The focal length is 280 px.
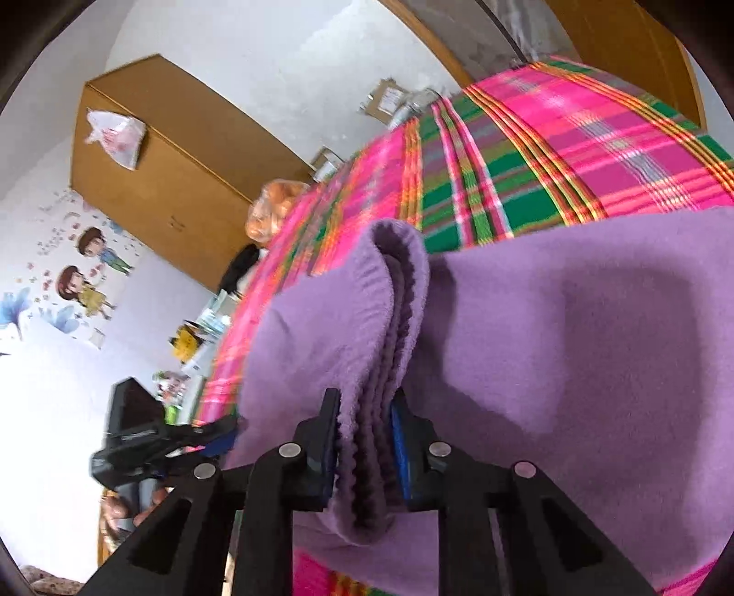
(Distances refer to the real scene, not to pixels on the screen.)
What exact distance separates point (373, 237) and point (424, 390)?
8.4 cm

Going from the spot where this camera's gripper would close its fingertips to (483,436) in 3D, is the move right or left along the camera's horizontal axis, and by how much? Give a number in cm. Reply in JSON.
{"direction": "right", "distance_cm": 4.8}

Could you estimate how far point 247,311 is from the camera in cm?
48.4

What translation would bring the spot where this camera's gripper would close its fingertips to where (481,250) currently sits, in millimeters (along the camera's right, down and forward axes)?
(61, -75, 7)

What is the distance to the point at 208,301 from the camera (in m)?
1.602

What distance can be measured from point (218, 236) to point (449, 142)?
4.154 ft

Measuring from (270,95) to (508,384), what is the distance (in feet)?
5.426

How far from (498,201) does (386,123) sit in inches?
46.05

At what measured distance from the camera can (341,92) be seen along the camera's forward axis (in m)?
1.051

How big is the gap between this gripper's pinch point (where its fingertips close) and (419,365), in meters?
0.031

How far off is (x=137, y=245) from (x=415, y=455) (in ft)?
6.388

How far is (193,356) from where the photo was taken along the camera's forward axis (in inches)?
48.39

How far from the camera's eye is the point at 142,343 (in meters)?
1.235

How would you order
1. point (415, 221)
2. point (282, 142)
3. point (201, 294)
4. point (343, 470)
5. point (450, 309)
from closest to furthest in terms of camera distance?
point (343, 470) < point (450, 309) < point (415, 221) < point (282, 142) < point (201, 294)

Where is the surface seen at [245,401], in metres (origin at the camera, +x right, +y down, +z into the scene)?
(-0.107, 0.072, 0.233)

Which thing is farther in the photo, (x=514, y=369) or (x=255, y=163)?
(x=255, y=163)

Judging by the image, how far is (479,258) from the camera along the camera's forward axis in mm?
135

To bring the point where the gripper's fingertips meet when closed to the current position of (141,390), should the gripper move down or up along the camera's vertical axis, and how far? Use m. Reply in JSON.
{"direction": "down", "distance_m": 0.036}

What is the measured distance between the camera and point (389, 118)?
1019 millimetres

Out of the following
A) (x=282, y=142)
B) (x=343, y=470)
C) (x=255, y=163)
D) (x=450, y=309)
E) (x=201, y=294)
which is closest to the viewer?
(x=343, y=470)

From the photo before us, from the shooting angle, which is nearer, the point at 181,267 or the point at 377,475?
the point at 377,475

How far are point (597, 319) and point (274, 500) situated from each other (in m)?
0.127

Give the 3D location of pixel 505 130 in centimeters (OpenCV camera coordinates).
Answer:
(15.2, -20.6, 22.2)

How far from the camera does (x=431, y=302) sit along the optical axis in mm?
146

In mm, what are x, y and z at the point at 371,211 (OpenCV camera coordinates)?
(10, -135, 325)

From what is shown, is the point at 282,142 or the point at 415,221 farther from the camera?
the point at 282,142

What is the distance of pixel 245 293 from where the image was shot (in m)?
0.566
